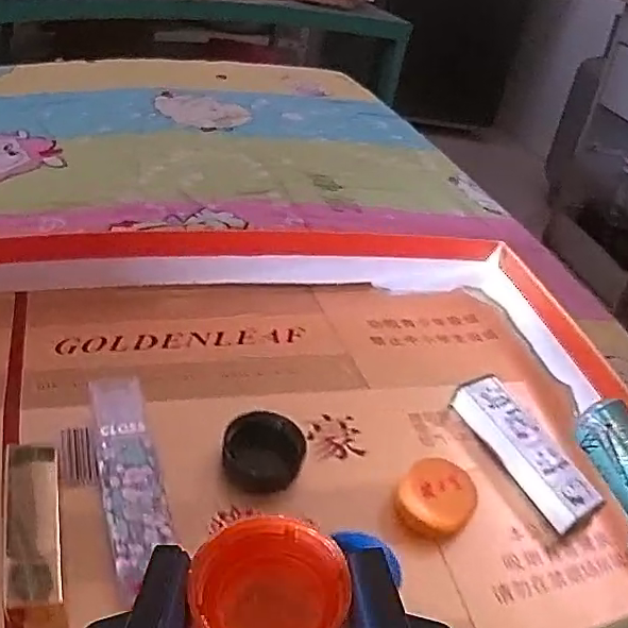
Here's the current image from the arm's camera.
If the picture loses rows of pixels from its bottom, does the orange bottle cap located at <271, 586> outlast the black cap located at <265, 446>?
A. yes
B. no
B.

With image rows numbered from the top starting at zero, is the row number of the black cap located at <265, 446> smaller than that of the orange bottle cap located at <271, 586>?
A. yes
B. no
A.

